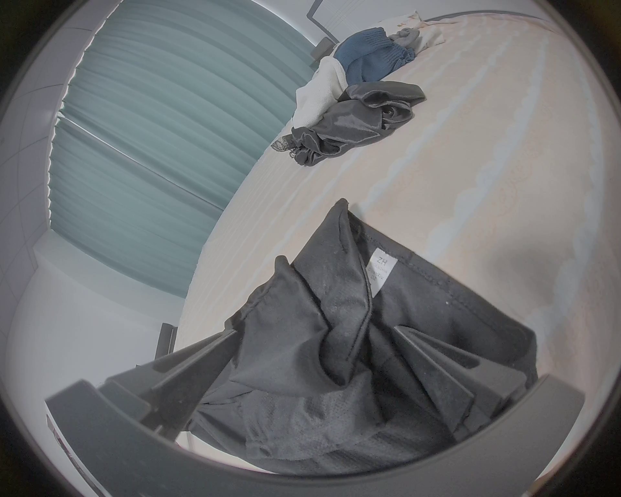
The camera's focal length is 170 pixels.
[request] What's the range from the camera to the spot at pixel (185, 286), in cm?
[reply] 196.0 cm
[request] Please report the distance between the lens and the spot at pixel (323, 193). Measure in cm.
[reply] 21.3 cm
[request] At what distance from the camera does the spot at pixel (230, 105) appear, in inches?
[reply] 39.9 in
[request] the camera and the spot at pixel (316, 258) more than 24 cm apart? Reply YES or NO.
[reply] NO
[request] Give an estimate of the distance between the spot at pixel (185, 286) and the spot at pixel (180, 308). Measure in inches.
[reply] 13.8 in
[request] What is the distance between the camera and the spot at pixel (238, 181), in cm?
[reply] 143.2 cm
